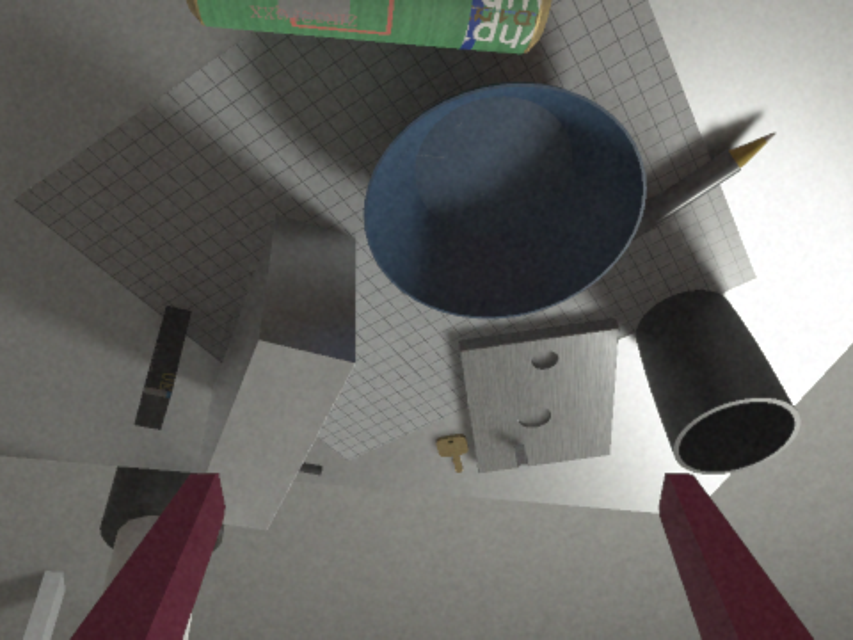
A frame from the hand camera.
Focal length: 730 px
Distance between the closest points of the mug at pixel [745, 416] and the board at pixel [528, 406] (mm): 13 mm
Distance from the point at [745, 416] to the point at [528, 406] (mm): 138 mm
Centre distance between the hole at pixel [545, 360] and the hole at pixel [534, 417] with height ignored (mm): 59 mm
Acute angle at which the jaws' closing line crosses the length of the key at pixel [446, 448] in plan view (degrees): 80 deg
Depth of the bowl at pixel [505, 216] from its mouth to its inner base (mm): 40 mm
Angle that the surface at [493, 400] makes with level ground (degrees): 0 deg
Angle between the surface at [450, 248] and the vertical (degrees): 36 deg
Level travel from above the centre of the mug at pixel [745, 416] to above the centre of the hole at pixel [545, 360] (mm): 93 mm
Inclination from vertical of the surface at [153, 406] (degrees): 90 deg
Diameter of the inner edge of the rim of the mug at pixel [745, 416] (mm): 65 mm
